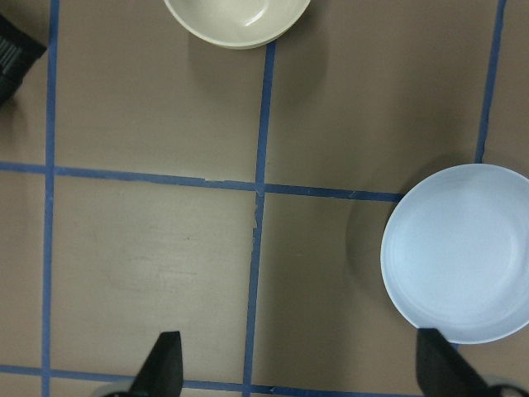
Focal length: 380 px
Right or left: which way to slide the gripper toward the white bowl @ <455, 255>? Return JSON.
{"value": "right"}
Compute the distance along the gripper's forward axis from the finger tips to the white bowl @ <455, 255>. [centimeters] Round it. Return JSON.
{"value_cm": 28}
